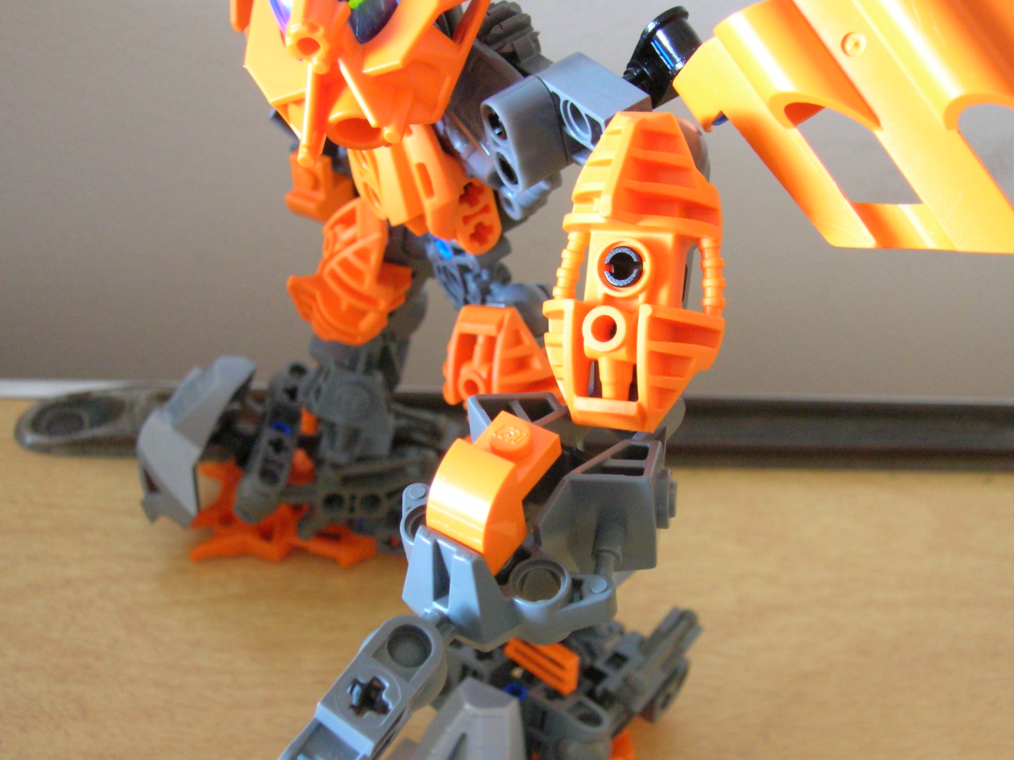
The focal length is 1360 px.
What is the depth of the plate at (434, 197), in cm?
23.6
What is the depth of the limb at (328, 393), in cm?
29.2
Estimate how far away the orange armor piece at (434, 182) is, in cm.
23.6
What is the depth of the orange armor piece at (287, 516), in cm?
30.2
